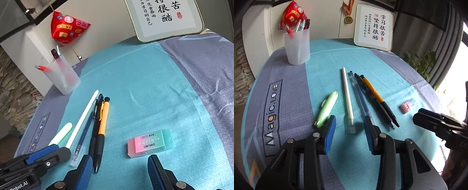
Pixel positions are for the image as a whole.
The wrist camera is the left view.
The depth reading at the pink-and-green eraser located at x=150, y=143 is 13.0 centimeters.
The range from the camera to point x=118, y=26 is 66.1 centimeters.
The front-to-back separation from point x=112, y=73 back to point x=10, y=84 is 64.5 centimeters.
